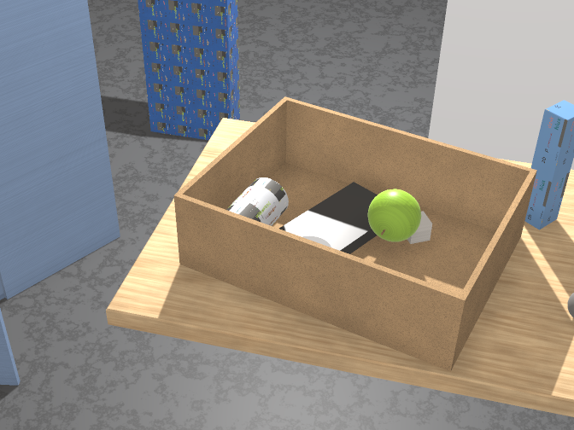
The extra depth of the point at (524, 180) over the point at (424, 322) is 17 centimeters.
Along the camera's viewing axis, the box at (553, 161) is 117 centimeters out.
Relative to the camera, the point at (374, 281) sits at a depth of 100 centimeters.
